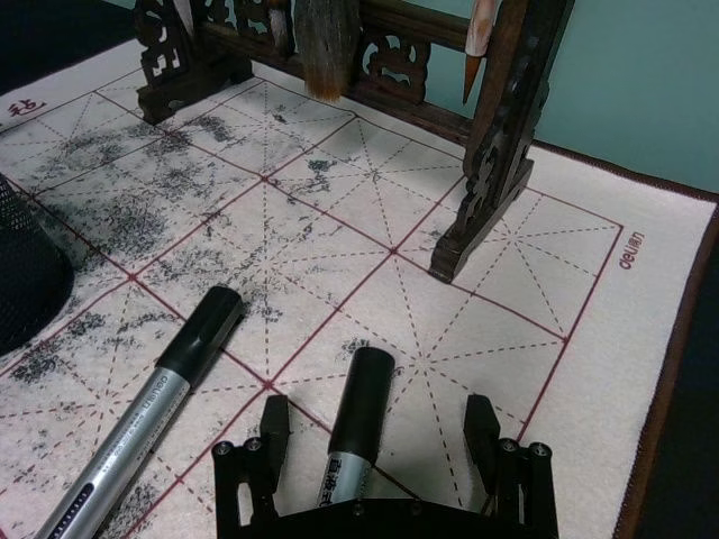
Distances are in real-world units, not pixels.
The direct distance between the spot at pixel (x=66, y=244) and the spot at pixel (x=434, y=438) works out to 22.4cm.
Seen from the camera, the spot at pixel (x=116, y=252) lies at a depth of 24.6cm.
The camera sees the spot at pixel (x=256, y=398) at a depth of 19.2cm.
